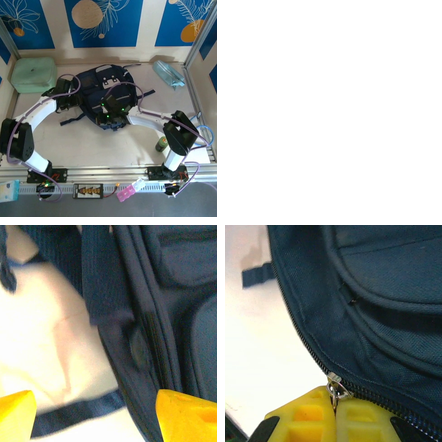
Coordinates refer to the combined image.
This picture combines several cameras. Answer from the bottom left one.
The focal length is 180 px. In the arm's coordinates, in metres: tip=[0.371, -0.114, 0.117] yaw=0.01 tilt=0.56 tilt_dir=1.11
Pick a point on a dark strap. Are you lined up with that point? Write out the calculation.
Dark strap: at (79, 412)
Where the gripper would land: (71, 368)
Gap right in the image: about 0.008 m
Gap up in the image: about -0.047 m
Image right, in the arm's axes = (cos(yaw), sin(yaw)) = (cos(0.01), sin(0.01)) = (1.000, 0.010)
Image up, in the arm's axes = (-sin(yaw), cos(yaw)) = (-0.010, 1.000)
Move = gap right * image right + gap up * image up = 0.008 * (1.000, 0.010) + (-0.047) * (-0.010, 1.000) = (0.008, -0.047) m
Target = tip + move = (0.371, -0.114) + (0.008, -0.047) = (0.379, -0.161) m
Length of the move = sqrt(0.008^2 + (-0.047)^2) = 0.048 m
Lined up (within 0.02 m)? 0.048 >= 0.02, so no
